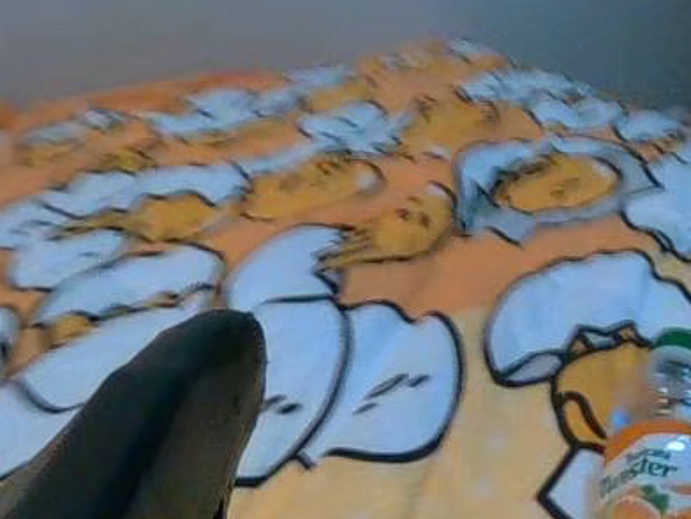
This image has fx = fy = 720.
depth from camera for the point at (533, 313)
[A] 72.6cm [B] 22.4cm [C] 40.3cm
[C] 40.3cm
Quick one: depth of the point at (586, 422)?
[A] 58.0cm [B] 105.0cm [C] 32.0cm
[C] 32.0cm
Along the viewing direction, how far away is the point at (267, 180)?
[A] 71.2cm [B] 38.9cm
[A] 71.2cm
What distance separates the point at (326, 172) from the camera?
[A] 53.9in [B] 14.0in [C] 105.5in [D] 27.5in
[D] 27.5in
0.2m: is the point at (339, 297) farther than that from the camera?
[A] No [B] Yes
[B] Yes
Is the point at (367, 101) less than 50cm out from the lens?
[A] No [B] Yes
[A] No
